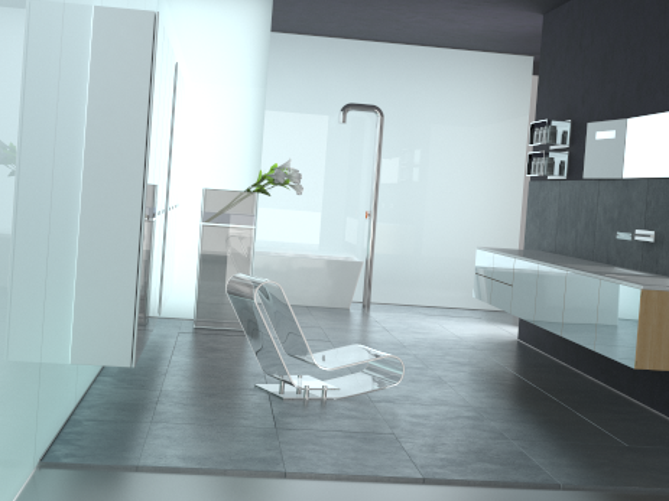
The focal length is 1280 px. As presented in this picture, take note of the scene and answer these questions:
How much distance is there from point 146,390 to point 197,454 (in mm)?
2192

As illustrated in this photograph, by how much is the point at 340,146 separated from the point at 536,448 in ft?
35.1

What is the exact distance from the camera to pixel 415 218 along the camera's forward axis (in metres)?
18.6

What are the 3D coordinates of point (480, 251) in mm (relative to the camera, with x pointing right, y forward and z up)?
(1569, 13691, -16)

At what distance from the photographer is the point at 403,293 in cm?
1862

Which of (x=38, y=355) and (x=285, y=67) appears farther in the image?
(x=285, y=67)

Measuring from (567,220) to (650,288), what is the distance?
15.3 feet

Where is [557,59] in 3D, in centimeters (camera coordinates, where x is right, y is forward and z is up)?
(244, 1395, 209)

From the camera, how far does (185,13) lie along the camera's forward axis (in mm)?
14378

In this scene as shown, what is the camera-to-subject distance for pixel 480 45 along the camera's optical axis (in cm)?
1798

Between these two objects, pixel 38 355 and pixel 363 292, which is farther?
pixel 363 292

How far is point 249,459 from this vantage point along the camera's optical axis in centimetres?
727

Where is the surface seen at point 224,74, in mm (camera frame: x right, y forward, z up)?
(-1224, 14447, 1975)

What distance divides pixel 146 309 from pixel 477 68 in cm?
1062

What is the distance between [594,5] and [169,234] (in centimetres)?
474

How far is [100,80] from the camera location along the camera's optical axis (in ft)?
26.1

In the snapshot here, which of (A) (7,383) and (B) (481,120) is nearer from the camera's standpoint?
(A) (7,383)

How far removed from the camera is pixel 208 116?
47.4ft

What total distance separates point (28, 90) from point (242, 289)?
406cm

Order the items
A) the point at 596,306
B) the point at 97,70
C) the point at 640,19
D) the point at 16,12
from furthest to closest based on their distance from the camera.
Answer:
the point at 640,19
the point at 596,306
the point at 97,70
the point at 16,12

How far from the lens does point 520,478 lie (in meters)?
7.23

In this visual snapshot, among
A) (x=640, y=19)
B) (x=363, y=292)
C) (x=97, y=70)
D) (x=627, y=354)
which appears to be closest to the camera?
(x=97, y=70)

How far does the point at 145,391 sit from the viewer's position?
9.37m
